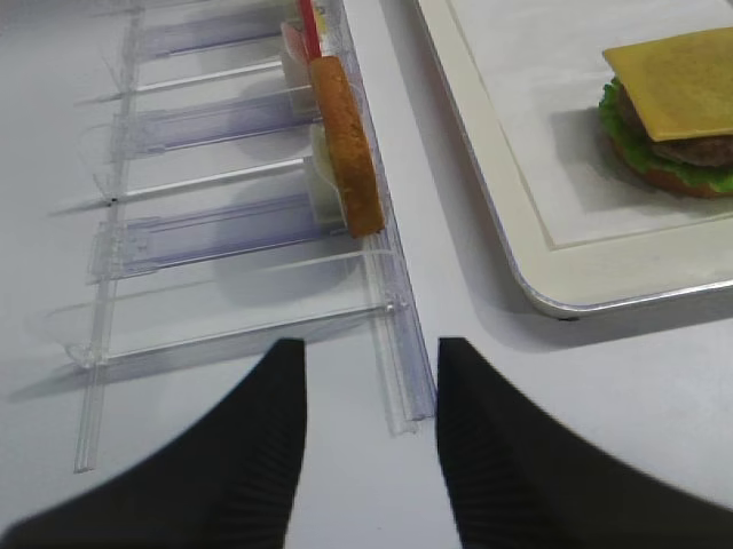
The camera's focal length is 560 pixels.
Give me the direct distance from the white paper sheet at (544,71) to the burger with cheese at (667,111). The white paper sheet at (544,71) and the burger with cheese at (667,111) are 114 mm apart.
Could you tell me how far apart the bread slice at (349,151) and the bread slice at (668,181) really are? Going straight from the bread slice at (349,151) to the bread slice at (668,181) covers 193 mm.
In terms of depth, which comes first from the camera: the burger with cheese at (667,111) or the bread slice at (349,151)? Of the two, the burger with cheese at (667,111) and the bread slice at (349,151), the one nearest the camera is the bread slice.
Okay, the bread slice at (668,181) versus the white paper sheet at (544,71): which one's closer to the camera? Between the bread slice at (668,181) and the white paper sheet at (544,71), the one that comes first in depth is the bread slice.
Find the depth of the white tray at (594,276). From the viewpoint of this photo, the white tray at (594,276) is 310 mm away.
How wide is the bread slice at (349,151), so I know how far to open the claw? A gripper closing on the bread slice at (349,151) needs an opening of about 18 mm.
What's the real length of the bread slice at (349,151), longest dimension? Tip to tip, the bread slice at (349,151) measures about 95 mm.
